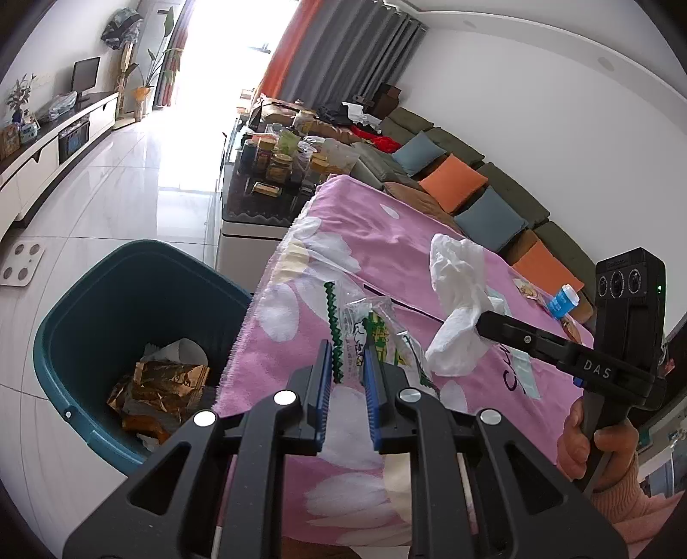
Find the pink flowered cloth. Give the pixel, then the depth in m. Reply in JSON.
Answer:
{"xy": [387, 250], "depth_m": 0.300}

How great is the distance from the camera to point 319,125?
1938mm

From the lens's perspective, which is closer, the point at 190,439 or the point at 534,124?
the point at 190,439

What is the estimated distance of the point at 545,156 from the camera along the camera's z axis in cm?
141.0

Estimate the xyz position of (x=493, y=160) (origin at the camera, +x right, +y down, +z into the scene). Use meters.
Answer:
(1.250, -0.994, 1.826)

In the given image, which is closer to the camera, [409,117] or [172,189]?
[172,189]

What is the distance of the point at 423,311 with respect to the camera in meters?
0.250

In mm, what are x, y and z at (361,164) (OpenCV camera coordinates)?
(121, -891, 1942)

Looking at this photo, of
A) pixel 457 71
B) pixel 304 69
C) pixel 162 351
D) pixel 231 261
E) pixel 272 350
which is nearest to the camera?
pixel 272 350

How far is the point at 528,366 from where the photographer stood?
271mm

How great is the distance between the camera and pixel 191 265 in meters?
0.231

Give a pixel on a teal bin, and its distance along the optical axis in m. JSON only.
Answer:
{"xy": [129, 301], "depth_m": 0.218}

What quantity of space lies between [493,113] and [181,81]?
356.4 centimetres

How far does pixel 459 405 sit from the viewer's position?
0.185 metres

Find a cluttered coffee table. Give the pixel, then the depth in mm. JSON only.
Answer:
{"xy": [275, 172], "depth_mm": 916}

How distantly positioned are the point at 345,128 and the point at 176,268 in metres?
2.490

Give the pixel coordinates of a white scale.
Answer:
(19,262)

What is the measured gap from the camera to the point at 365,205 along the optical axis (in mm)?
363

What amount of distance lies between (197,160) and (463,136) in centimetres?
233.3

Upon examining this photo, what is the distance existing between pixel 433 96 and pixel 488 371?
124.70 inches

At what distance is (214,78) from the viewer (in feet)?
7.658
